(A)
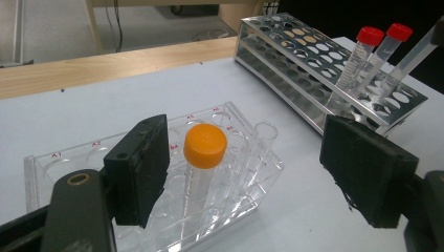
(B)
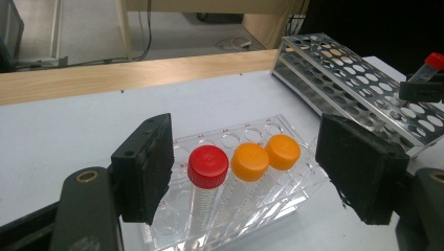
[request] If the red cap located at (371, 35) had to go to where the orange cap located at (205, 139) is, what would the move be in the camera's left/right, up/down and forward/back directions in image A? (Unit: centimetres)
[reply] 15.1 centimeters left, 9.3 centimeters down, 10.6 centimeters back
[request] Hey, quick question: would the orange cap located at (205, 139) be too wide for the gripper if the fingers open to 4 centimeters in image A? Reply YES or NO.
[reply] NO
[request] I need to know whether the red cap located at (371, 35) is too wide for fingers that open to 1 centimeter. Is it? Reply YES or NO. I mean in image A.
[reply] YES
